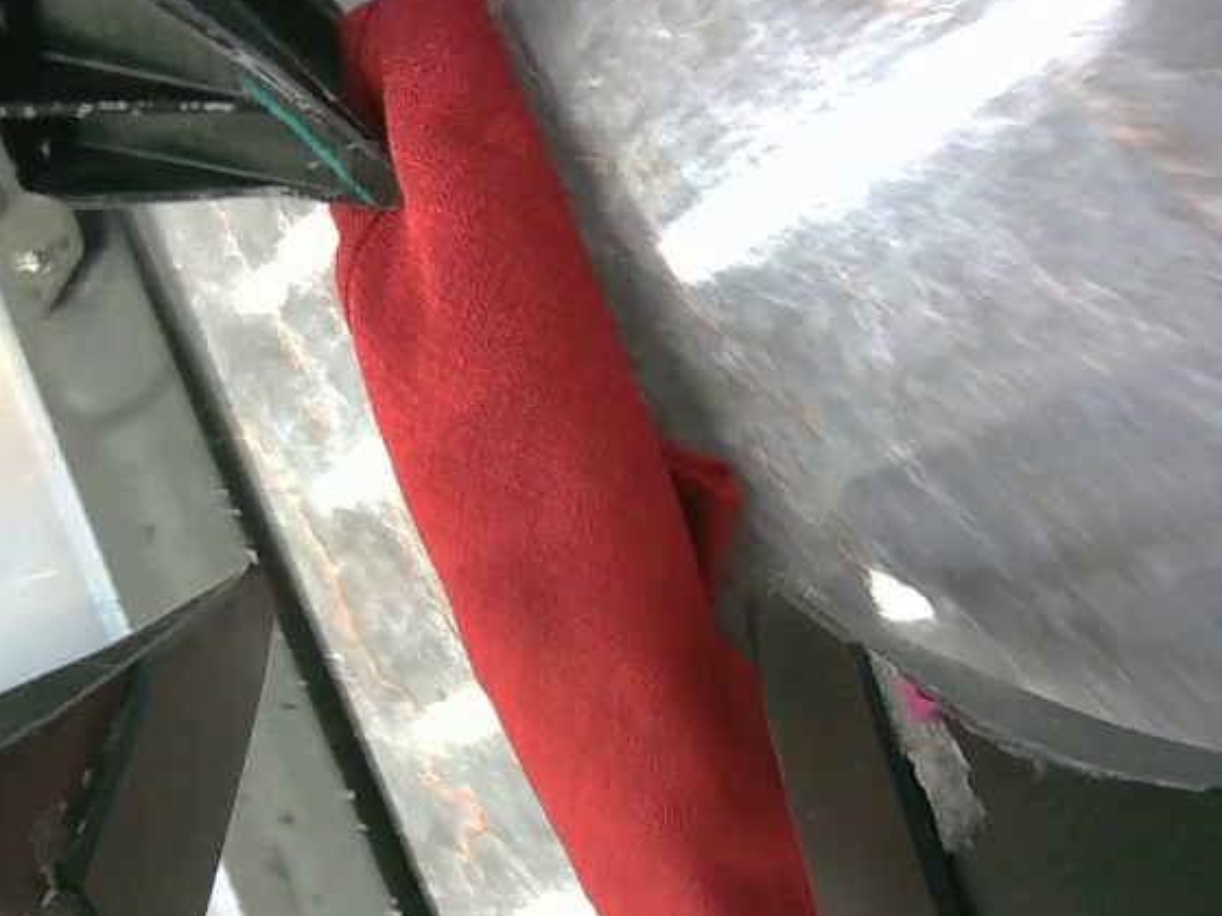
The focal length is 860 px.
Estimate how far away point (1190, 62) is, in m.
0.116
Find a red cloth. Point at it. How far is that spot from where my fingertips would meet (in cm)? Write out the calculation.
Where the fingertips would meet: pixel (507, 596), depth ≈ 14.9 cm
Red cloth: pixel (534, 468), depth ≈ 16.8 cm
Ahead = object depth − fingertip depth = 16.8 − 14.9 = 1.9 cm
Right of the fingertips ≈ 0.5 cm
Down from the fingertips ≈ -2.2 cm
Straight-line distance = √(ahead² + right² + down²) = √(1.9² + 0.5² + (-2.2)²) = 2.9 cm
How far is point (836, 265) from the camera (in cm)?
15.3
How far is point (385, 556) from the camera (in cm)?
25.5
